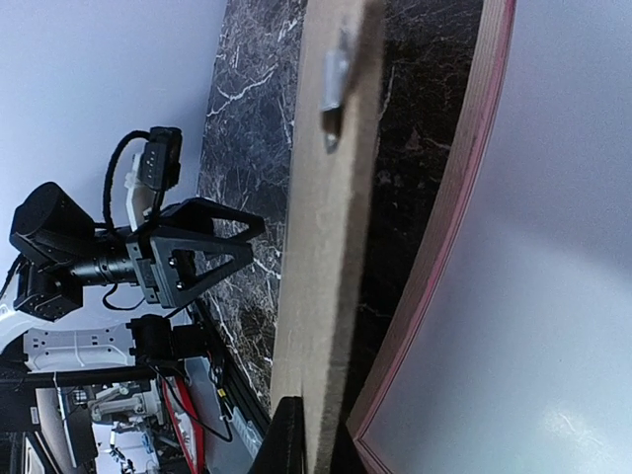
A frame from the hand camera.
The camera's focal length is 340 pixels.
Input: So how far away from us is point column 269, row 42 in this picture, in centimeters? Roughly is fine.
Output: About 38 cm.
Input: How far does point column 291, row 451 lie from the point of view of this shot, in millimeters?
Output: About 66 mm.
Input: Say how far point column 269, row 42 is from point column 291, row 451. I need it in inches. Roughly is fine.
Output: About 17 in.
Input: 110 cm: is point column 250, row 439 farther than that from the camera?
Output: No.
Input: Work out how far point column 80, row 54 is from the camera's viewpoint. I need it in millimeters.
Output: About 473 mm.
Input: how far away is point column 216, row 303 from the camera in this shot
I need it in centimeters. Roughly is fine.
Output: About 56 cm.
